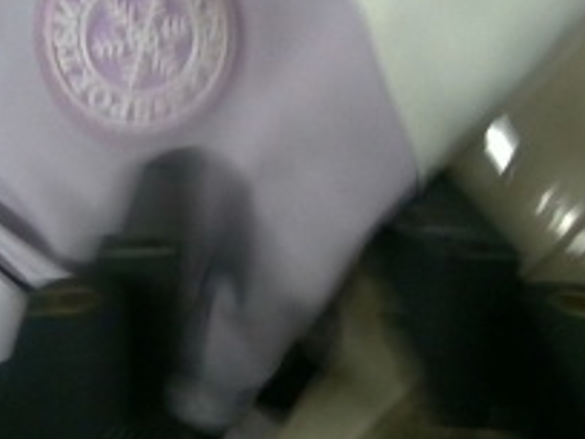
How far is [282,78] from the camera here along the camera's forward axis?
84 mm

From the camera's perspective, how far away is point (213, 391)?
0.280 ft

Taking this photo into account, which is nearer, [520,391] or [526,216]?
[520,391]

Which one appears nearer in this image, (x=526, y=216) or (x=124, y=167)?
(x=124, y=167)

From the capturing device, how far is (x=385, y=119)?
8.6 centimetres

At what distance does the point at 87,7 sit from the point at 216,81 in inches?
0.79

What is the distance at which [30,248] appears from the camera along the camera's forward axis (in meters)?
0.079

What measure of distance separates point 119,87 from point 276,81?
0.022 m

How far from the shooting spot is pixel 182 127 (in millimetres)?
83

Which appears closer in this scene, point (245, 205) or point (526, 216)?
point (245, 205)

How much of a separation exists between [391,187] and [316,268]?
0.58 inches

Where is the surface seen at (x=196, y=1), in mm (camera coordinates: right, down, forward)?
(-13, -29, 81)

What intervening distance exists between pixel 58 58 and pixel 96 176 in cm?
1.7

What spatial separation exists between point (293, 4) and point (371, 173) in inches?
1.01

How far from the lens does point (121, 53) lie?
0.267 ft

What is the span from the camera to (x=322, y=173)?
84 mm

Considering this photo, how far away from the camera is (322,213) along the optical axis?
8.4 cm

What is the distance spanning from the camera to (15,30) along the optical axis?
0.263 ft

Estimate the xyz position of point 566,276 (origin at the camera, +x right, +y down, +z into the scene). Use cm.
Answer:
(6.6, 1.4, 16.1)

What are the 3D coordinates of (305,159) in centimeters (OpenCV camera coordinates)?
(0.2, -0.8, 8.4)
